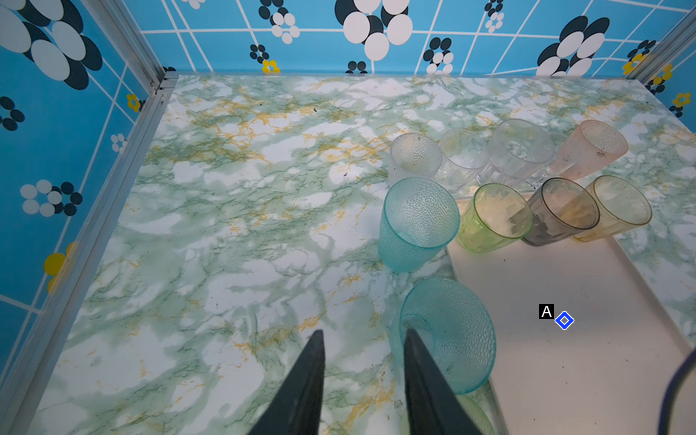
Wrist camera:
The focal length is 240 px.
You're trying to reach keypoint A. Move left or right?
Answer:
right
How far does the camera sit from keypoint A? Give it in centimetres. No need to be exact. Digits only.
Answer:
32
